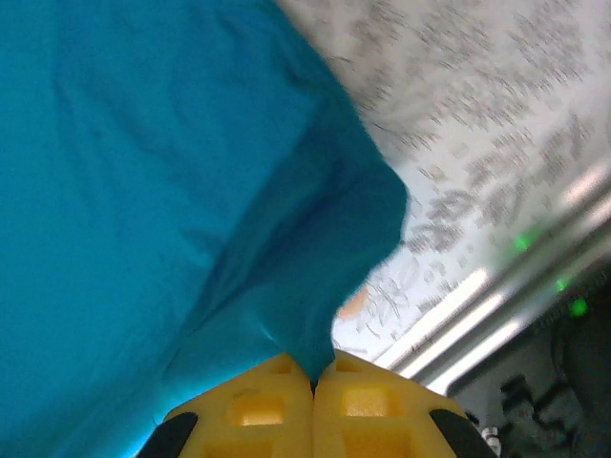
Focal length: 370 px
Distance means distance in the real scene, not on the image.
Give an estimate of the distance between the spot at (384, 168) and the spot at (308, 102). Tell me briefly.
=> Estimated: 5.5 cm.
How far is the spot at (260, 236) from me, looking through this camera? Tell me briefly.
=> The depth is 19.2 cm.
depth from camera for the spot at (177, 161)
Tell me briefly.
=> Approximately 20.1 cm.
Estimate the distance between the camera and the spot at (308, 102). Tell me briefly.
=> That's 20.4 cm.
